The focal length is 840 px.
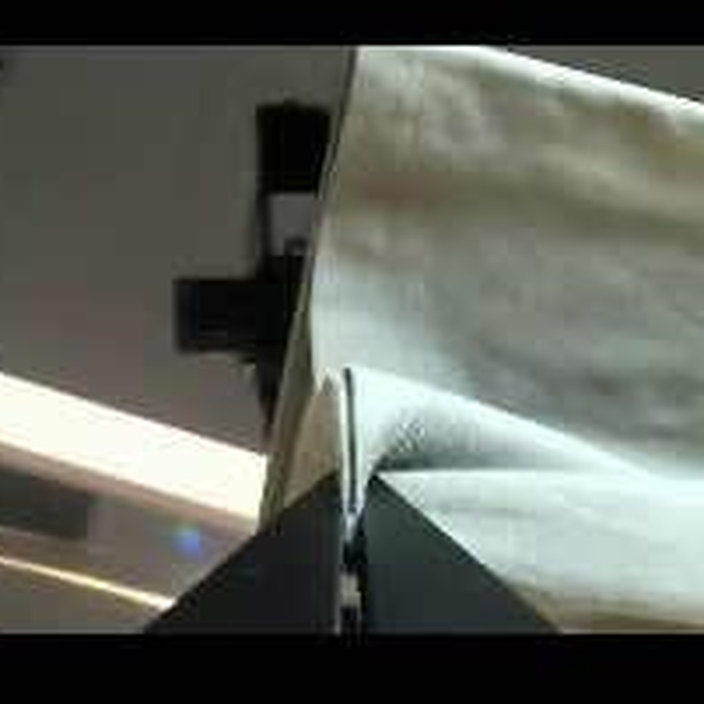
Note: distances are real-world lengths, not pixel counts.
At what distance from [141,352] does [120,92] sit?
0.078 metres

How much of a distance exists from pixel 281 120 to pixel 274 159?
1.1 cm

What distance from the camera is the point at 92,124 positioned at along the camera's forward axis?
0.810ft

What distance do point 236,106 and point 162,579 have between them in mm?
154

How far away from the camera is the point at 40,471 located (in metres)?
0.271

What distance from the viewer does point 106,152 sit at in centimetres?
24.9

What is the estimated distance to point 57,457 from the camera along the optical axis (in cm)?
27.1

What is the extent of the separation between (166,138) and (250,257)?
0.140 ft

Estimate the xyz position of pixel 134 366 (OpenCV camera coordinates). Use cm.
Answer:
(-6.8, 0.4, 26.4)

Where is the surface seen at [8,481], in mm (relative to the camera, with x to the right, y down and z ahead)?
(-111, 42, 272)

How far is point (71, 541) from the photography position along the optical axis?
0.276 meters

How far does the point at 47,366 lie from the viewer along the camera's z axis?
26.4 cm

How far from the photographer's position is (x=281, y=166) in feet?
0.811

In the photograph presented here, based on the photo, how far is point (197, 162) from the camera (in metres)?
0.249

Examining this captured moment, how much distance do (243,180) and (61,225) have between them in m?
0.058

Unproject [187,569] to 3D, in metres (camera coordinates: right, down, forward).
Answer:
(-0.055, 0.072, 0.278)

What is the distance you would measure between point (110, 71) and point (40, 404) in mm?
105

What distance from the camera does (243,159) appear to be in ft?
0.814
